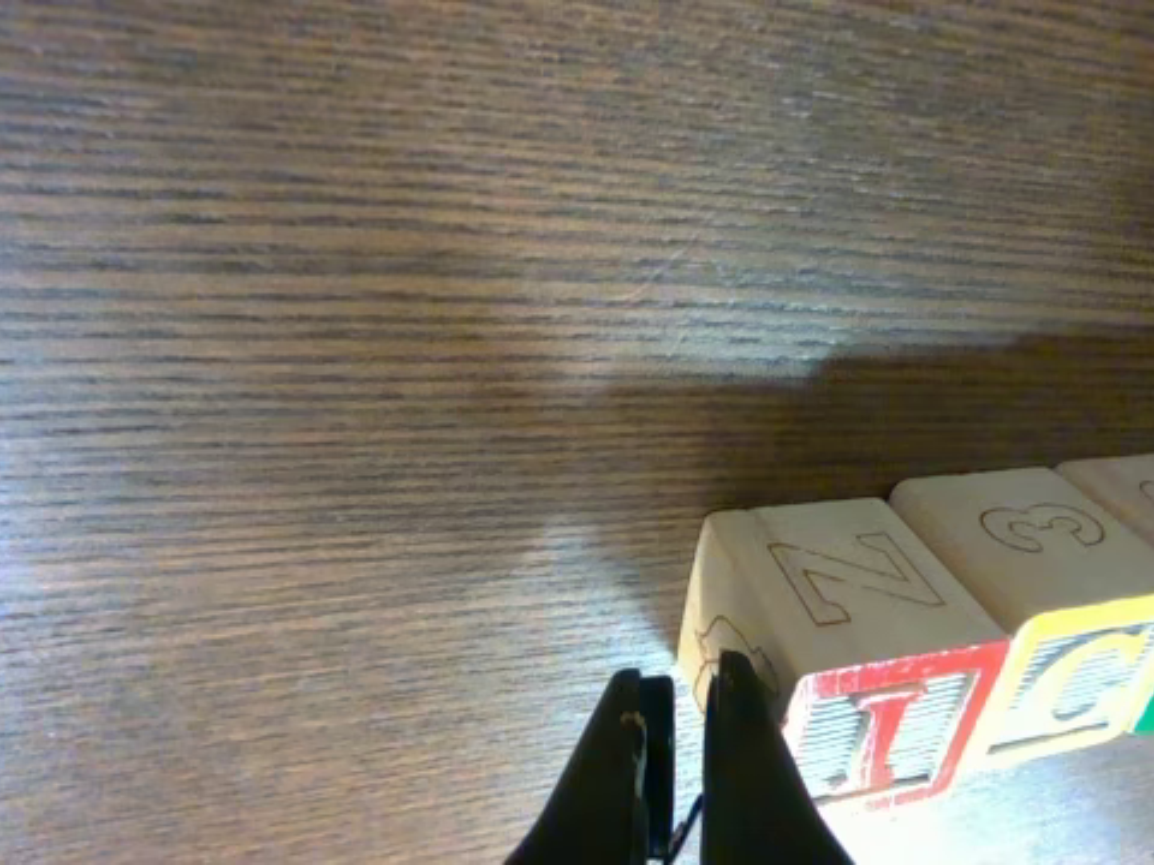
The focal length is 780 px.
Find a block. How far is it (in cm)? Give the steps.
Pixel: (821, 592)
Edges: (702, 528), (962, 745)
Apparent size = √((962 − 702)² + (745 − 528)²) = 339 px
Physical size ≈ 4.3 cm
Depth = focal length × physical size / apparent size = 780 × 4.3 / 339 = 9.9 cm
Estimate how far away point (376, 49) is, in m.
0.071
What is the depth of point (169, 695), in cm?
10.0
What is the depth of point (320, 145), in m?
0.074
